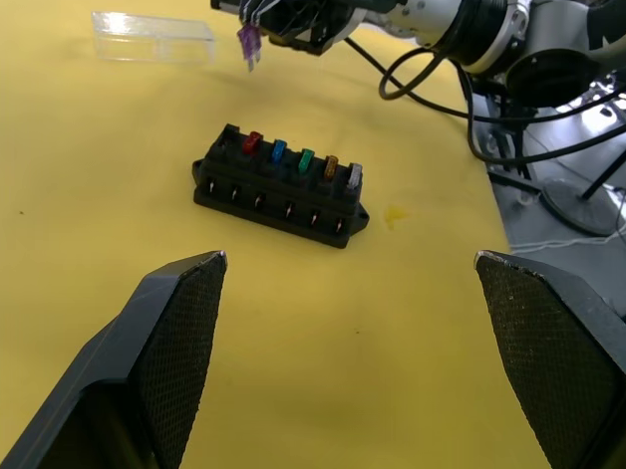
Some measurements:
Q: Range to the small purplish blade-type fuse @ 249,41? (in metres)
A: About 0.210 m.
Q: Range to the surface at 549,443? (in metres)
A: About 0.072 m.
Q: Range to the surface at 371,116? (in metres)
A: About 0.363 m.
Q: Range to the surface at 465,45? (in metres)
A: About 0.326 m.
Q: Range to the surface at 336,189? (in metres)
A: About 0.233 m.
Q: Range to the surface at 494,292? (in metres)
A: About 0.095 m.
